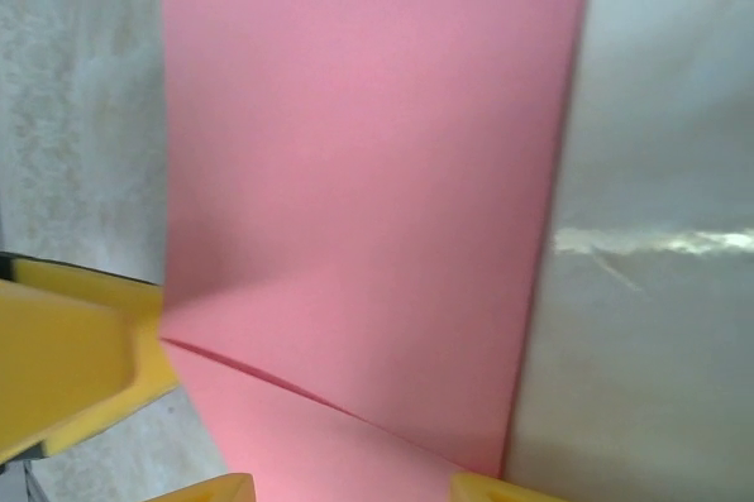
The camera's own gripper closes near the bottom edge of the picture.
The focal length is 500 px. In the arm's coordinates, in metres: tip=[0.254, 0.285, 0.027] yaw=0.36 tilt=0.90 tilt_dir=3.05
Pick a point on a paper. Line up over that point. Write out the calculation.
Paper: pixel (364, 146)
Where the gripper would land: (414, 470)
Error right in the image ≈ -0.013 m
Error up in the image ≈ 0.068 m
Image right, in the arm's axes = (cos(yaw), sin(yaw)) = (cos(0.36), sin(0.36)) = (0.936, 0.352)
Image up, in the arm's axes = (-sin(yaw), cos(yaw)) = (-0.352, 0.936)
Move = error right · image right + error up · image up = -0.013 · (0.936, 0.352) + 0.068 · (-0.352, 0.936) = (-0.036, 0.059) m
New position = tip + move = (0.254, 0.285) + (-0.036, 0.059) = (0.218, 0.344) m
Length of the move = √((-0.036)² + 0.059²) = 0.069 m
Lined up to begin with (within 0.02 m)? 0.069 ≥ 0.02, so no
